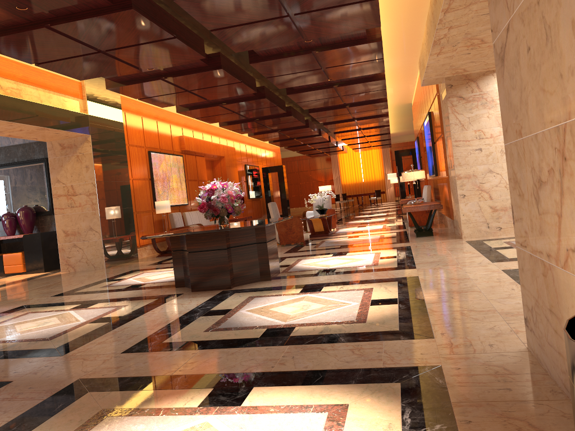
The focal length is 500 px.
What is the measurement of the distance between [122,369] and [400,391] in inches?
74.9

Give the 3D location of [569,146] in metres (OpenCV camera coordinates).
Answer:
(1.05, -0.18, 1.86)

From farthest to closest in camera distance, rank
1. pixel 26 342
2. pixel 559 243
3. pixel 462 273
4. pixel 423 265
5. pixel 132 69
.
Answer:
pixel 132 69, pixel 423 265, pixel 462 273, pixel 26 342, pixel 559 243

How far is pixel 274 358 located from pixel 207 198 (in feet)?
11.7

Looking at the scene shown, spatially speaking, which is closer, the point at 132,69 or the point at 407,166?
the point at 132,69

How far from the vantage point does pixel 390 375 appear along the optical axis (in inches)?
107

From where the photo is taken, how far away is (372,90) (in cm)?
1159

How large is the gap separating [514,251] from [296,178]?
27.7 metres

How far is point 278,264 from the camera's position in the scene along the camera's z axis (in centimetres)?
677

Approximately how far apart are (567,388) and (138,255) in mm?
10545

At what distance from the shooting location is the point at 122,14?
220 inches

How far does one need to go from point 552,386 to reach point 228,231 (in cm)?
431

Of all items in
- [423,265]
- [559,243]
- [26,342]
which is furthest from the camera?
[423,265]

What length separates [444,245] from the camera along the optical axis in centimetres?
782

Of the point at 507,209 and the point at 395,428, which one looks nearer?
the point at 395,428

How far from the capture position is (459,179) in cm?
833

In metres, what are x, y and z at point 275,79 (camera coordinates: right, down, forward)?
(-0.23, -2.21, 9.44)

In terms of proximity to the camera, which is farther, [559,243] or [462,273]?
[462,273]

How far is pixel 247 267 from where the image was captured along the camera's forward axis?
20.6 feet

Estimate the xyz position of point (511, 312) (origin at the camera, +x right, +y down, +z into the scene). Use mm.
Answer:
(1658, 863, 3677)

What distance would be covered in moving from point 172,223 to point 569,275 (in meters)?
11.3

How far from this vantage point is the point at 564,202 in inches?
78.1

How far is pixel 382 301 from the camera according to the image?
4.48m
